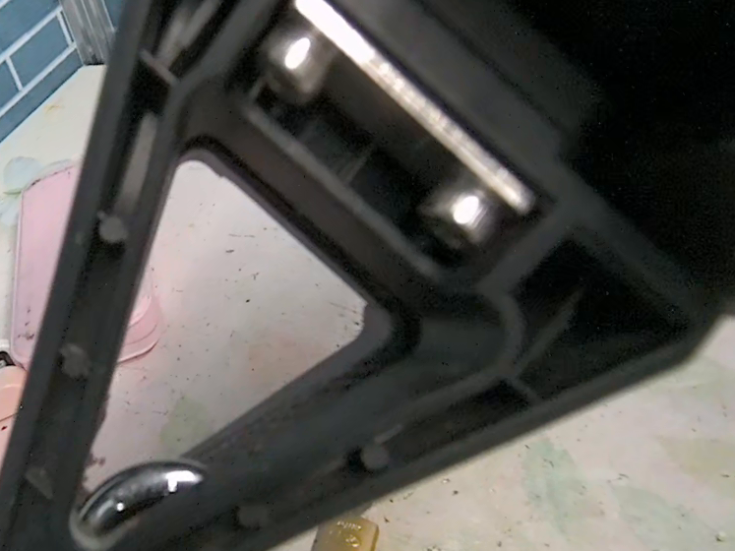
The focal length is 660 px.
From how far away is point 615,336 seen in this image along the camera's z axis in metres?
0.073

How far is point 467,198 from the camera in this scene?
0.069m

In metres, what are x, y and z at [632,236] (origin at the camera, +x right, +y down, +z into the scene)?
(0.022, -0.003, 0.069)

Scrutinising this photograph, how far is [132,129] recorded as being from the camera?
64 mm

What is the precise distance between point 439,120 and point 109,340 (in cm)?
3.9

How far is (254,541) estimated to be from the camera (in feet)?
0.242

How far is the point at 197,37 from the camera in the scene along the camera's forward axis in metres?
0.062

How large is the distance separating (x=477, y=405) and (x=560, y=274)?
0.047 feet

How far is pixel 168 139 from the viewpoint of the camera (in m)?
0.064

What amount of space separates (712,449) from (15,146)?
1.876 feet

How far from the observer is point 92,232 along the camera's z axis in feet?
0.209

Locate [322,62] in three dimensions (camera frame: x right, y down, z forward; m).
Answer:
(-0.005, -0.018, 0.064)

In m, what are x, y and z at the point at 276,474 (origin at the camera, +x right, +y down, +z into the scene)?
(-0.010, 0.021, 0.073)

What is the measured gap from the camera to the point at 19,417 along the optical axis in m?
0.067

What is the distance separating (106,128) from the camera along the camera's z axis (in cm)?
6.2
